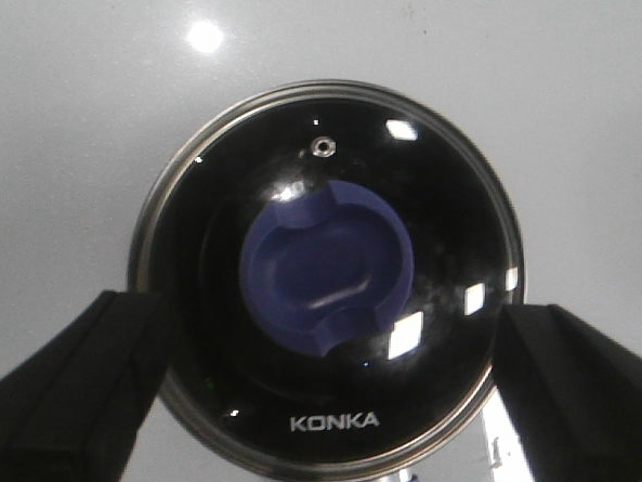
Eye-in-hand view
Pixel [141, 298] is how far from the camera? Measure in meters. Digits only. 0.104
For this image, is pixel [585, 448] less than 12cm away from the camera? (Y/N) Y
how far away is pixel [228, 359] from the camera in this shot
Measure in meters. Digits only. 0.231
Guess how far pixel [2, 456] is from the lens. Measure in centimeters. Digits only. 6.9
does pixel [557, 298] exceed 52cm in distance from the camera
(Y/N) N
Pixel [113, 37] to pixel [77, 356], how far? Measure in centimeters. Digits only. 30.4
